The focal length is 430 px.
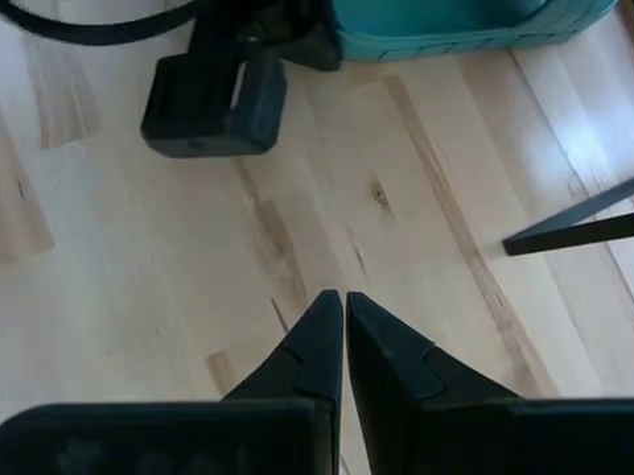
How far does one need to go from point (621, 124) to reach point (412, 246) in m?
0.202

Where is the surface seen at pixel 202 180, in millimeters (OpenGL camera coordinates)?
(-62, 31, -235)

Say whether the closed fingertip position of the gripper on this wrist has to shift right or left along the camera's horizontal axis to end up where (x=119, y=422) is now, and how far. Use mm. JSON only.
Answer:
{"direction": "left", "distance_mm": 25}

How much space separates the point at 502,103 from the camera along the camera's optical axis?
0.978 feet

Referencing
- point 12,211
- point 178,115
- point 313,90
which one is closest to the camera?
point 178,115

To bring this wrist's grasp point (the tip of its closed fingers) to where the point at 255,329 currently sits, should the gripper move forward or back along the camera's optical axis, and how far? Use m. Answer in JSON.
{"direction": "forward", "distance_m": 0.121}

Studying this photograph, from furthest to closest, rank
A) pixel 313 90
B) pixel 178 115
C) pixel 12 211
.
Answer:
1. pixel 313 90
2. pixel 12 211
3. pixel 178 115

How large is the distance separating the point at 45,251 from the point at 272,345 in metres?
0.123

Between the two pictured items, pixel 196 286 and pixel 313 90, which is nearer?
pixel 196 286

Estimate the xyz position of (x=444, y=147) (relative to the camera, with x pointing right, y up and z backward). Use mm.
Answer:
(83, 59, -280)

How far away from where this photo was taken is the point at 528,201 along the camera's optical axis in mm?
291

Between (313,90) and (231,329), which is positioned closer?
(231,329)

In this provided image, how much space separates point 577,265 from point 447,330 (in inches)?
4.35

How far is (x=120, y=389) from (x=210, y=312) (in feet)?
0.185

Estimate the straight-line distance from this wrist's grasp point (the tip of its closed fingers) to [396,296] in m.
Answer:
0.152

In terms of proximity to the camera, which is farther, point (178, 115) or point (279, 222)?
point (279, 222)

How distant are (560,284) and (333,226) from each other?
0.161 m

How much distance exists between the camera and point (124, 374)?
8.28 inches

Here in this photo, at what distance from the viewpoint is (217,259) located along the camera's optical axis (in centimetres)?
23.1

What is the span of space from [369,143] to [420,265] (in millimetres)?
81

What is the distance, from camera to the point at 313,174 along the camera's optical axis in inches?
9.95

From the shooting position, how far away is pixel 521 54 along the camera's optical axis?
1.016ft

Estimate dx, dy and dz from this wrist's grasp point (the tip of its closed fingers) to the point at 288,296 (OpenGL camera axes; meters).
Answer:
(-0.025, -0.014, -0.129)

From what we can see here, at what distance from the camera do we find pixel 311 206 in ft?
0.818

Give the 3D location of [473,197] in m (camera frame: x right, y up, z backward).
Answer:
(0.101, 0.026, -0.280)

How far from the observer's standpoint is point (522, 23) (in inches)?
10.31

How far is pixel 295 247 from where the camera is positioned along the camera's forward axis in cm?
24.3
